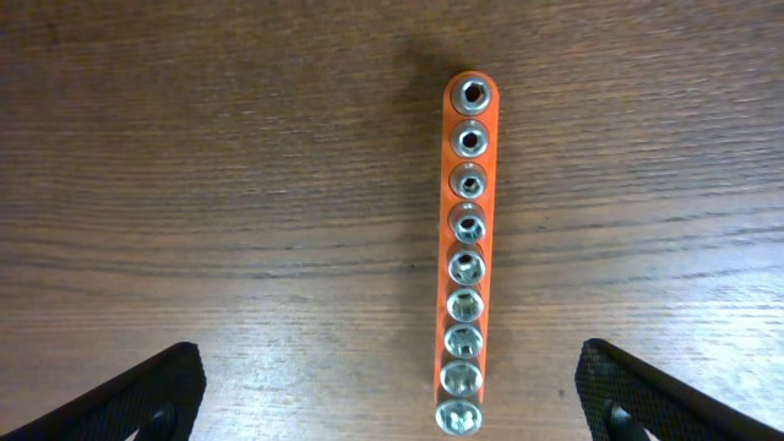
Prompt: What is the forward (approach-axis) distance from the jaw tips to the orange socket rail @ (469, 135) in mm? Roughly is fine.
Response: 45 mm.

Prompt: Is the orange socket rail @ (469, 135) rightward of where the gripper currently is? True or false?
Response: True.

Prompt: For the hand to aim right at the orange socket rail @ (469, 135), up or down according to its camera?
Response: Up.

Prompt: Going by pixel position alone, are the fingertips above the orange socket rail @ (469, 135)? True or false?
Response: False.

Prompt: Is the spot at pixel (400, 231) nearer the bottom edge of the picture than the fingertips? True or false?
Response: False.

